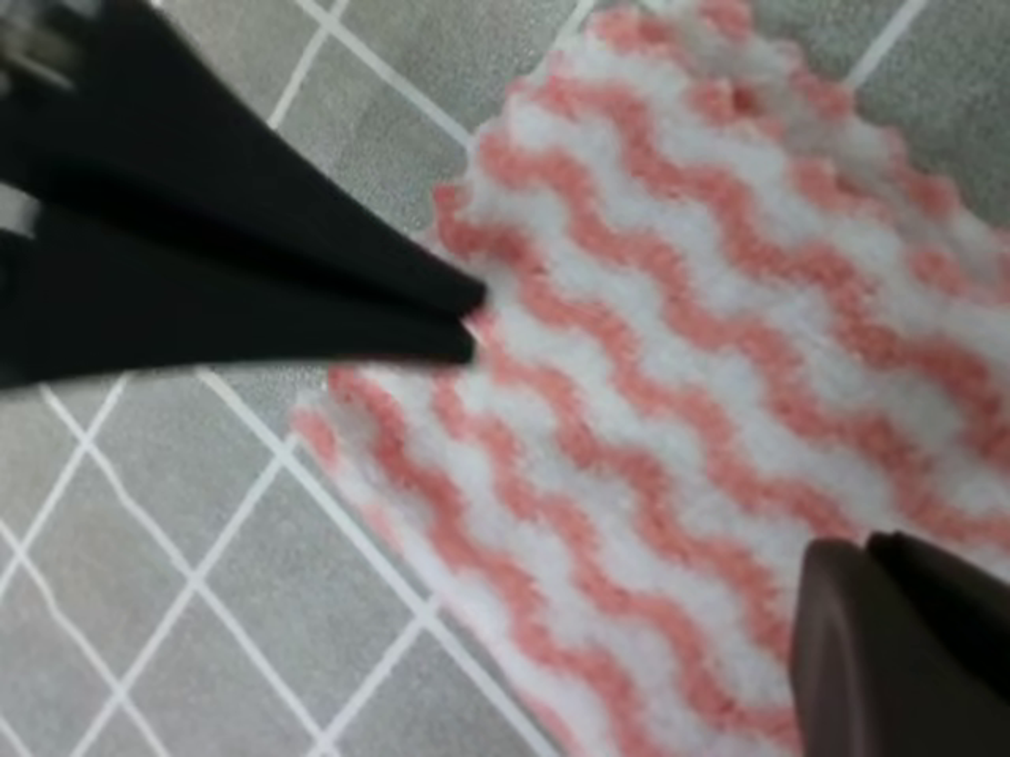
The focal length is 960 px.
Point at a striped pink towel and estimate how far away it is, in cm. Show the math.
Location: (745, 330)
Endpoints: (450, 605), (932, 178)
Span in pixels = √((932 - 450)² + (605 - 178)²) = 644 px
True span ≈ 10.9 cm
Depth = focal length × true span / span in pixels = 960 × 10.9 / 644 = 16.2 cm
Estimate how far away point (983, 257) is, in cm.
14.6
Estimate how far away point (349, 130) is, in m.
0.20
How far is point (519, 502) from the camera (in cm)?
17.5
